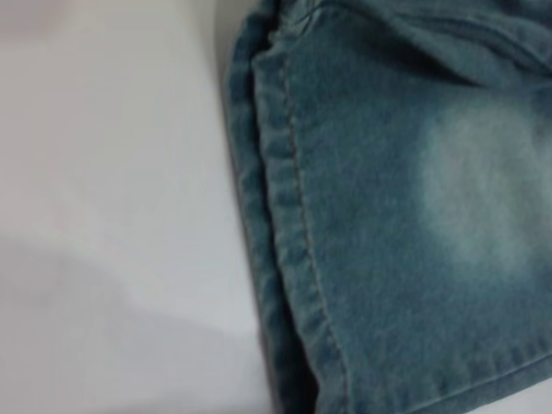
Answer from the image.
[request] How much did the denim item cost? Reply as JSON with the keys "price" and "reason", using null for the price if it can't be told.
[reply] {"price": null, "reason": "The photo shows no price, so I can't tell what it cost."}
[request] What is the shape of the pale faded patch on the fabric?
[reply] The faded patch is roughly oval with soft edges.
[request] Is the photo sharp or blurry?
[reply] Somewhat blurry and soft
[request] What depth does the camera see the hem at 281,223 at? Tell me briefly.
[reply] About 19.6 cm from the camera.
[request] depth of the surface at 512,55
Tell me briefly.
[reply] 26.5 cm or so.
[request] From this vantage point, how far off is the surface at 281,362? Answer in a sentence.
[reply] It's about 19.2 cm away.
